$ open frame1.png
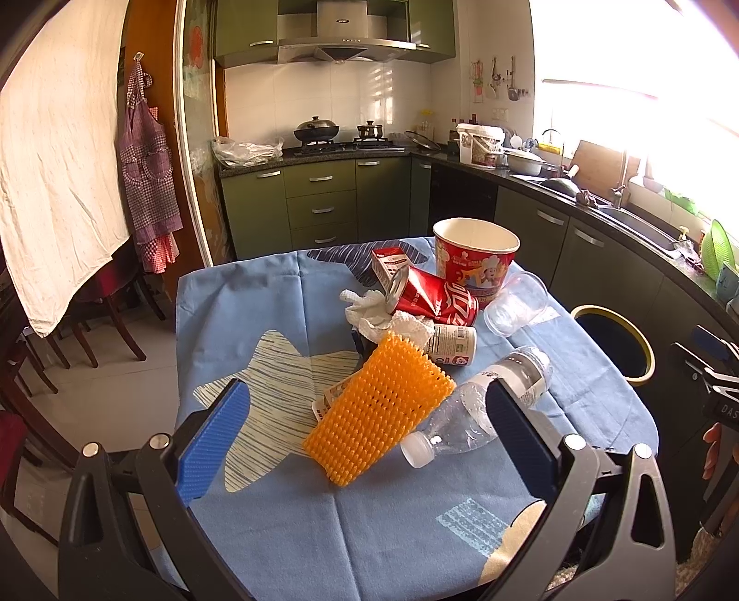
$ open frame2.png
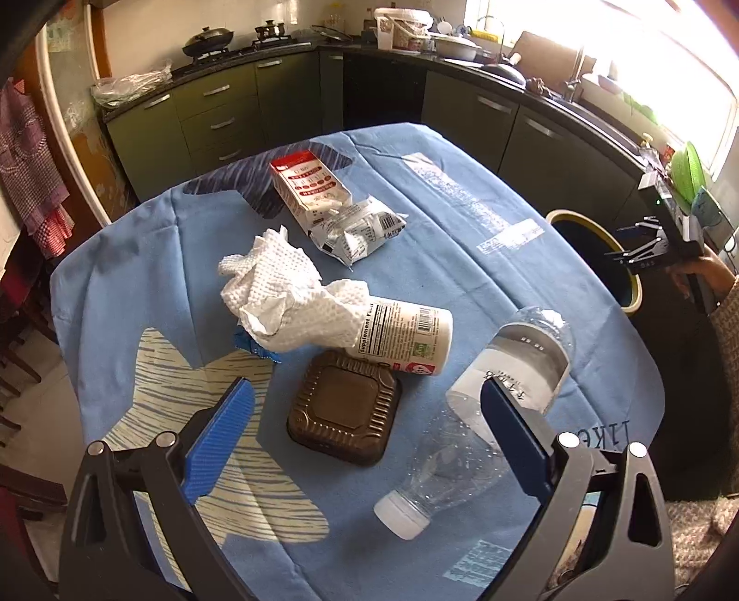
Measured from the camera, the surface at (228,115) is 48 inches away.
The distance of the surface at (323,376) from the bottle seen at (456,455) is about 4 inches.
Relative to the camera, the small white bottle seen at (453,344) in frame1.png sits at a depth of 12 inches.
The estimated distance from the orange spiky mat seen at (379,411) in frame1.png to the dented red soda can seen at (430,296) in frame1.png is 6 inches.
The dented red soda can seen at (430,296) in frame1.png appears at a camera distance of 13 inches.
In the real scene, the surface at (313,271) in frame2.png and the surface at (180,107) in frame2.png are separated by 63 inches, point to point.
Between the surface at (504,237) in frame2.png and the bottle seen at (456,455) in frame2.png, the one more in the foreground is the bottle seen at (456,455) in frame2.png.
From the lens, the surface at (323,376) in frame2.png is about 7 inches away.
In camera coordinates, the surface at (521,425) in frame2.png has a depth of 3 inches.
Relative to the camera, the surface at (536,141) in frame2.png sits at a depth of 25 inches.
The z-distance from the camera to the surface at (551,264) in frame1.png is 36 inches.
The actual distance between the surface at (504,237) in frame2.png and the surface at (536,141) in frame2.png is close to 24 inches.
